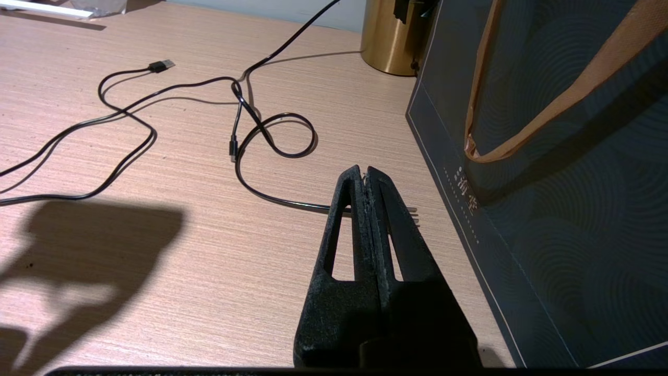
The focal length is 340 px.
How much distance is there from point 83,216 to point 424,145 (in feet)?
1.12

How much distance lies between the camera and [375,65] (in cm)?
48.8

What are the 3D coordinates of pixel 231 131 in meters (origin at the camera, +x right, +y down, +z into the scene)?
(-0.118, -0.065, 0.383)

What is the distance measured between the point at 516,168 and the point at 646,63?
0.10 metres

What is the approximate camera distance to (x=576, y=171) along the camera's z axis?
0.19 metres

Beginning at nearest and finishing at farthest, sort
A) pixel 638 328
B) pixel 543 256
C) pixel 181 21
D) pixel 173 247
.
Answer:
pixel 638 328, pixel 543 256, pixel 173 247, pixel 181 21

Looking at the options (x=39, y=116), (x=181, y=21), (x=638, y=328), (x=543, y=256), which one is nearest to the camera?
(x=638, y=328)

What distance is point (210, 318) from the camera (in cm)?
25.1

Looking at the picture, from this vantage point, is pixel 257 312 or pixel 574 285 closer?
pixel 574 285

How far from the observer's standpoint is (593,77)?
0.441ft

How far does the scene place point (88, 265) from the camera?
0.883 feet

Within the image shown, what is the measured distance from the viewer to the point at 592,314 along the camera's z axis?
0.18 metres

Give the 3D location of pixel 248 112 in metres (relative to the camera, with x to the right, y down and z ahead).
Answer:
(-0.103, -0.090, 0.397)

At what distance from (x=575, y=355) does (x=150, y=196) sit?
1.161ft

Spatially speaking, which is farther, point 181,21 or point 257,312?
point 181,21

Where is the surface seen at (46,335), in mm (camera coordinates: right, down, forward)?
(-204, 104, 234)

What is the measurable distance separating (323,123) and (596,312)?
30.9 cm

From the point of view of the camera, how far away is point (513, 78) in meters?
0.23

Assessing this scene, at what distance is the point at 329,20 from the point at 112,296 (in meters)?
0.50

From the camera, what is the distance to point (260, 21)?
549mm

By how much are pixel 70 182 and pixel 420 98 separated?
14.42 inches

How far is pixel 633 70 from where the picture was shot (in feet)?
0.49

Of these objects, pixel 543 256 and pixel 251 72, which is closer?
pixel 543 256
